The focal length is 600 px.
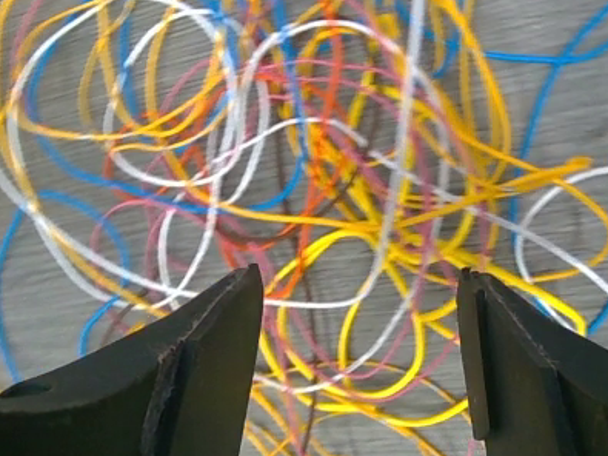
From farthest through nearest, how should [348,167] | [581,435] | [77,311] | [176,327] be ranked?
[77,311] → [348,167] → [176,327] → [581,435]

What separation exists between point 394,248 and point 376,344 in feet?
0.116

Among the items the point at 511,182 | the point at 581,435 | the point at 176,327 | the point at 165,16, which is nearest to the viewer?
the point at 581,435

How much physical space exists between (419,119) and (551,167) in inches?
1.92

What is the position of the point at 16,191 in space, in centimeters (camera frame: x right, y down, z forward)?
(-13.2, -1.7, 29.4)

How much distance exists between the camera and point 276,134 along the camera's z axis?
0.238 m

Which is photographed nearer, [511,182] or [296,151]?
[511,182]

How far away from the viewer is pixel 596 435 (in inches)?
2.46

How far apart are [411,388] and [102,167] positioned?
0.163 m

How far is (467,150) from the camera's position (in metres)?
0.203

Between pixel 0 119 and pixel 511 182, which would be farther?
pixel 0 119

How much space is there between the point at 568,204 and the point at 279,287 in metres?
0.114

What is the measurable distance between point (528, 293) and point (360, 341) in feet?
0.217

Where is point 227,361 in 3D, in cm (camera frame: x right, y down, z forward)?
(-1.4, 2.5, 11.8)

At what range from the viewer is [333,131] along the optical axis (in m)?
0.225

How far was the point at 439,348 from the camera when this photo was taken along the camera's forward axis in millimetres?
220

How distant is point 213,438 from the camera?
11.0 centimetres

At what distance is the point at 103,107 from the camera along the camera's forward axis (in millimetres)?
271

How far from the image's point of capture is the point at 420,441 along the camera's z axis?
22.6 centimetres

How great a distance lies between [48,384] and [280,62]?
0.167 meters

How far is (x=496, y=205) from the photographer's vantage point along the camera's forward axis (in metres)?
0.207

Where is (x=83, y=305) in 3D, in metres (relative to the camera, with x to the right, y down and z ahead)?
(-0.099, 0.035, 0.286)

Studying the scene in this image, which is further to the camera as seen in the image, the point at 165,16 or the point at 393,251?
the point at 165,16
